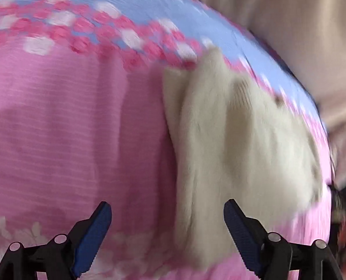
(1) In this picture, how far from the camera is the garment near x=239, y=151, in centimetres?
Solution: 21.4 cm
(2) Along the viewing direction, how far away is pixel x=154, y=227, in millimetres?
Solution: 159 mm
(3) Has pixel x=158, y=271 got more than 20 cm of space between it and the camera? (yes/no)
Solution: no
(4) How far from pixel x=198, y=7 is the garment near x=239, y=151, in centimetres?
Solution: 37.8 cm
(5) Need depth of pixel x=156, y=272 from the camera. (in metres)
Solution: 0.145 m
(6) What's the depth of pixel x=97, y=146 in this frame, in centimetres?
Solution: 15.6 cm
